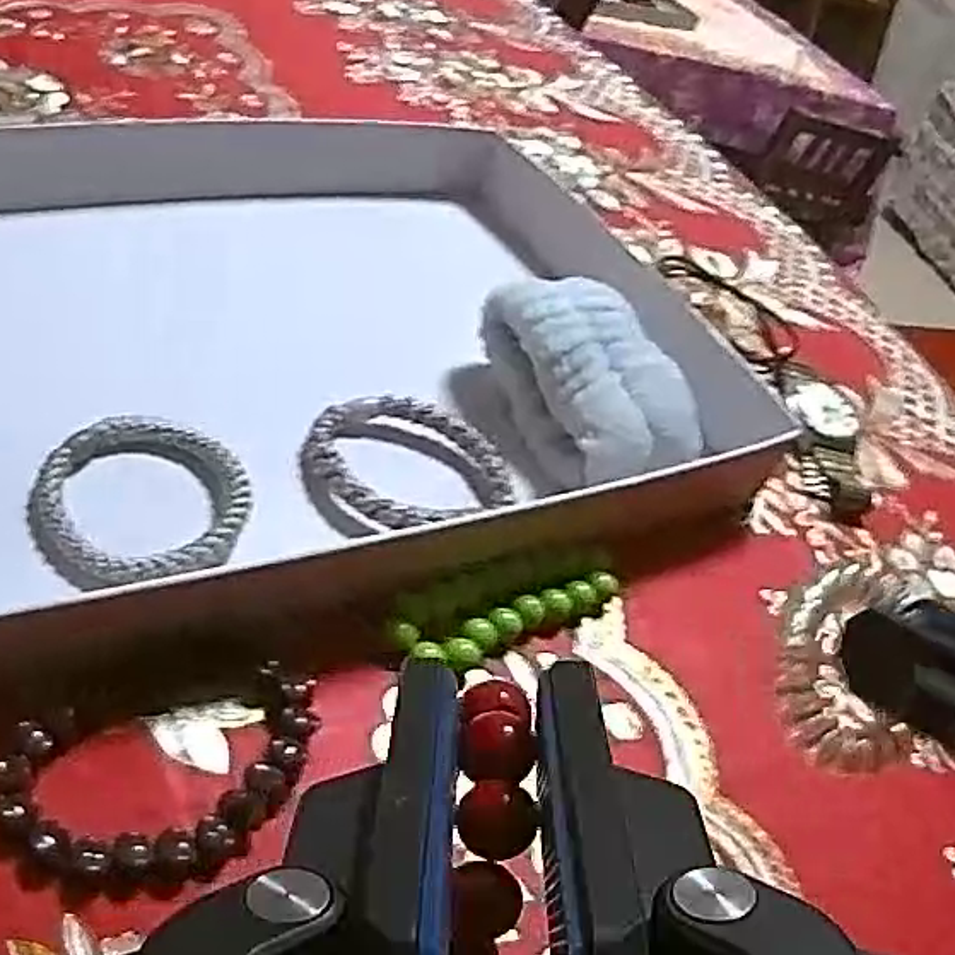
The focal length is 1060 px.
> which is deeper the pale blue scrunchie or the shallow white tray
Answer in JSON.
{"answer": "shallow white tray"}
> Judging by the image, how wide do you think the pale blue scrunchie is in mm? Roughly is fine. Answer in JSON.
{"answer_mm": 52}
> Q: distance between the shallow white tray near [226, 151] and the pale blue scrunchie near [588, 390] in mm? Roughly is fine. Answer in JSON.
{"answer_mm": 181}
